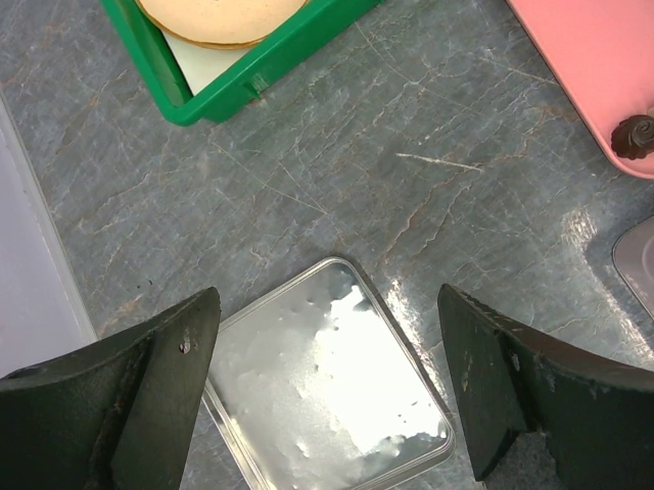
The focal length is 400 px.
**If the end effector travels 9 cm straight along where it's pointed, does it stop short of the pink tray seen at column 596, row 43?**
Yes

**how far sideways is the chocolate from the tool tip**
Right: 20.1 cm

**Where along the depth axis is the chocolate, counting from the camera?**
26.4 cm

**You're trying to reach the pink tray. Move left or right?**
Right

